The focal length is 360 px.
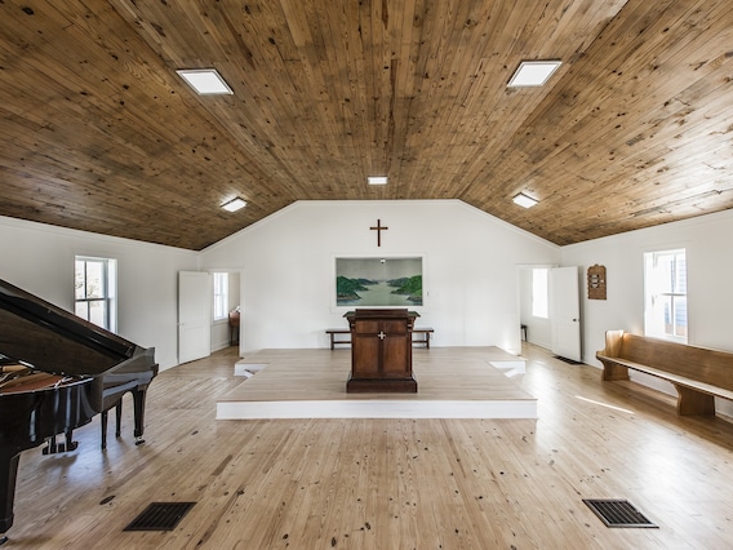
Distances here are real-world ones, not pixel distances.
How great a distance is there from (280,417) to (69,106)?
11.0 feet

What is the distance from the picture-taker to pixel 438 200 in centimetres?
716

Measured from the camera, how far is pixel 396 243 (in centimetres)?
719

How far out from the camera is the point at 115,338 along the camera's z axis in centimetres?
336

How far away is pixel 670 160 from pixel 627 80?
124 centimetres

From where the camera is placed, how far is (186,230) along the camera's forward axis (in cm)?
619

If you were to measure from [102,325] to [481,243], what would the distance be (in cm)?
644

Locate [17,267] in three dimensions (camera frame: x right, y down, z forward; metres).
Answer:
(-3.70, -0.08, 4.03)

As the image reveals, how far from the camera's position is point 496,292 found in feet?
23.2

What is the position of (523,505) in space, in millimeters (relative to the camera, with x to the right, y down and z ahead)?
(1070, 1565, 2433)

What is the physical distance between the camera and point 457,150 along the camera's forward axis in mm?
4337

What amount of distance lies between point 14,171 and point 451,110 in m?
3.83

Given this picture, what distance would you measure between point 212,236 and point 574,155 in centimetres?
610

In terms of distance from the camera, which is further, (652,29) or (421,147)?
(421,147)

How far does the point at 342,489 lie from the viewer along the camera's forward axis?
2.69 m

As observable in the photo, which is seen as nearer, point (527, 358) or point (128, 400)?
point (128, 400)

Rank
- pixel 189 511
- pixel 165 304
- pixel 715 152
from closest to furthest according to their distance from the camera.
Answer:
pixel 189 511 < pixel 715 152 < pixel 165 304

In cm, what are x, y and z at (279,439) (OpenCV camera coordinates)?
(-84, 161, 360)

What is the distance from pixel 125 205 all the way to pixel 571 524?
5407 mm

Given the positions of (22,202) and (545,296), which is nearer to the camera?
(22,202)

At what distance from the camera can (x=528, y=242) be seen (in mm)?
7150

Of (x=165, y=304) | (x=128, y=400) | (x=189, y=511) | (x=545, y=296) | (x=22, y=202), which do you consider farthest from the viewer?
(x=545, y=296)

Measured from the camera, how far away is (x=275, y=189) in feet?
19.5
